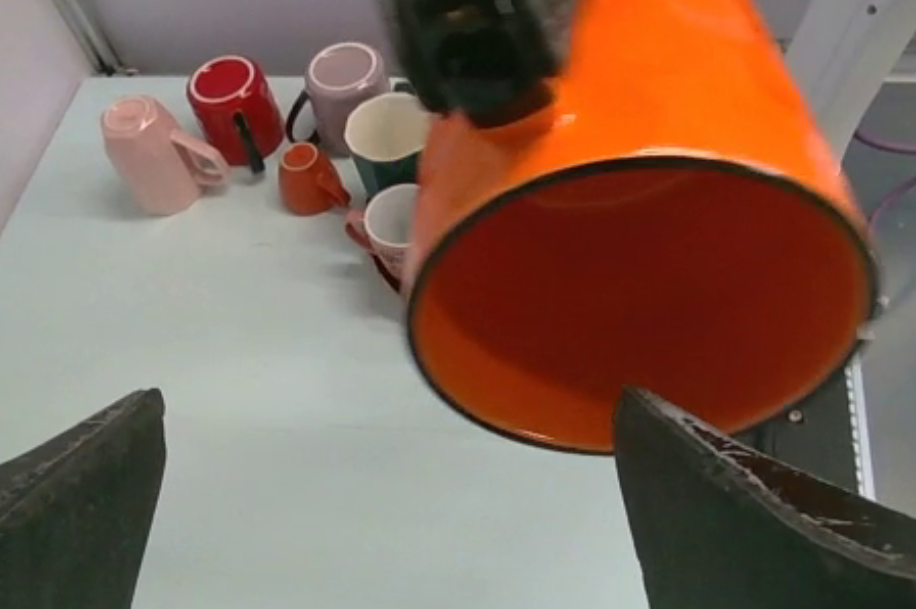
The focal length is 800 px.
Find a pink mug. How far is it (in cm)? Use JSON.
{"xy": [160, 162], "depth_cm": 80.6}
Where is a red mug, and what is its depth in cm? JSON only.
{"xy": [230, 92], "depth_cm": 84.4}
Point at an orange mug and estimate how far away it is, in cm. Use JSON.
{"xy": [311, 184], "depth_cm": 80.3}
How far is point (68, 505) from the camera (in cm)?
10.6
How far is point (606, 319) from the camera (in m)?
0.203
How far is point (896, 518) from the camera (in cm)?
8.5
